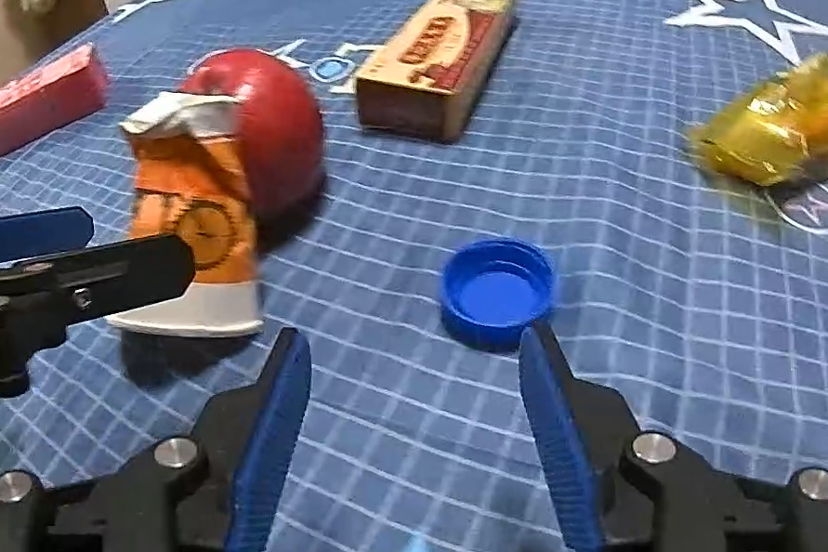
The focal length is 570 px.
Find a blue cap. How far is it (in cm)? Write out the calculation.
Pixel: (496, 289)
Endpoints: (440, 294), (553, 294)
Size in pixels = 553 - 440 = 113 px
Actual size ≈ 3.9 cm
Depth = focal length * actual size / size in pixels = 570 * 3.9 / 113 = 19.7 cm
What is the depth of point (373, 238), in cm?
23.0
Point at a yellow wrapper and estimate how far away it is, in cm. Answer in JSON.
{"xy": [821, 117], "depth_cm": 19.5}
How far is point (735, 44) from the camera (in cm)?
31.9
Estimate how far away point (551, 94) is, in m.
0.296
